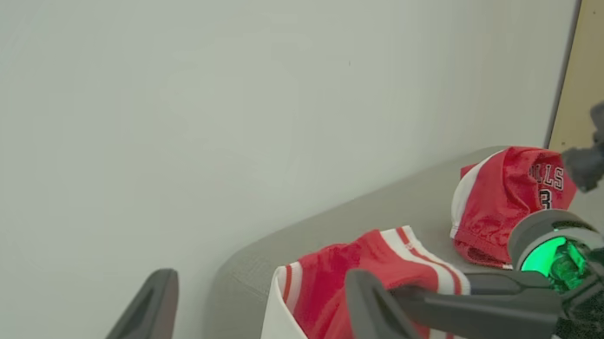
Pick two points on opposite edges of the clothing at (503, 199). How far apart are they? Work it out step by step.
True size ≈ 15.1 cm
Endpoints: (457, 248), (551, 151)
Size in the image = sqrt((551 - 457)^2 + (248 - 151)^2) = 135 px
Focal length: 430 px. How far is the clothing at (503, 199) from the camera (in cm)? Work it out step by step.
Depth = focal length * true size / size in the image = 430 * 15.1 / 135 = 48.1 cm
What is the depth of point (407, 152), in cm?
95.5
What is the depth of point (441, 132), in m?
1.03
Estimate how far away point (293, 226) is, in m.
0.73
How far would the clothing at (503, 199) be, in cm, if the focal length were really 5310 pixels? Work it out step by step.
Depth = focal length * true size / size in the image = 5310 * 15.1 / 135 = 593.9 cm
